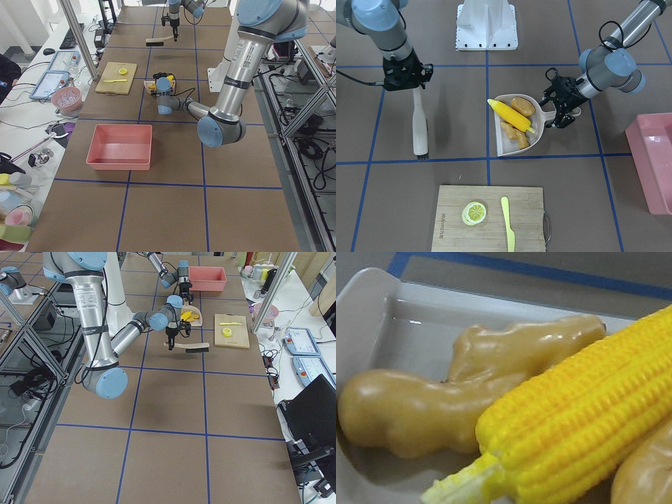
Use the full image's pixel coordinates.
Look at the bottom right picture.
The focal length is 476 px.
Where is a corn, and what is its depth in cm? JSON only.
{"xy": [630, 400], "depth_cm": 18.5}
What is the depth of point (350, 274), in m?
0.288
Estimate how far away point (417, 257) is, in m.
0.298
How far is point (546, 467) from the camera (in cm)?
17.3
